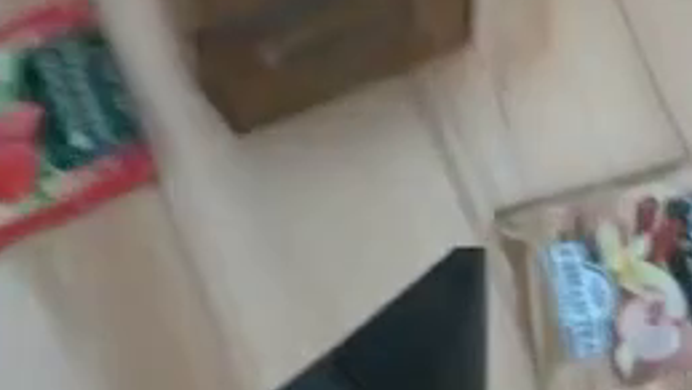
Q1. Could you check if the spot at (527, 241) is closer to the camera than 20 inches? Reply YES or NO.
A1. YES

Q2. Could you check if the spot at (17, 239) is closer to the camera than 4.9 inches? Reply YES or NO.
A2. NO

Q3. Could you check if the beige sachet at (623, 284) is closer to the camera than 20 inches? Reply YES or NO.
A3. YES

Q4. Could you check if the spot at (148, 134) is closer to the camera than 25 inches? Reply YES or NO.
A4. YES

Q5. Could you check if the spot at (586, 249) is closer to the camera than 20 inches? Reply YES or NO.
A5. YES

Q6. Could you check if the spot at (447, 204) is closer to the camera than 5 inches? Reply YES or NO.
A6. NO

